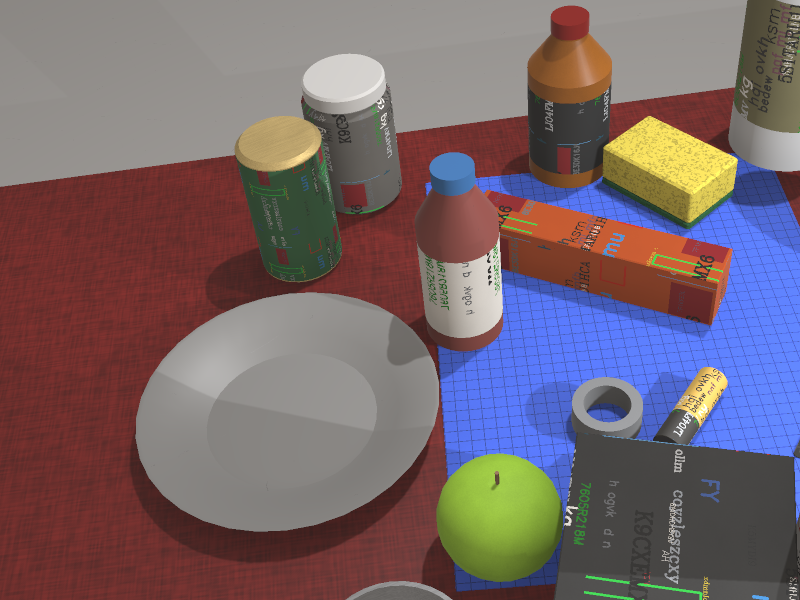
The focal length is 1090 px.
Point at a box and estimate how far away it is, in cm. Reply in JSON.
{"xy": [612, 258], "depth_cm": 80.0}
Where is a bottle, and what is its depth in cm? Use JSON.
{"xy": [459, 257], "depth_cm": 74.0}
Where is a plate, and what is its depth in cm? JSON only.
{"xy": [287, 412], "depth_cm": 77.8}
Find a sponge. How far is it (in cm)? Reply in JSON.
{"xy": [669, 171], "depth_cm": 86.9}
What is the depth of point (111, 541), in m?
0.720
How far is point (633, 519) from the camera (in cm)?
59.4
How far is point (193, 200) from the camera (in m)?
0.968
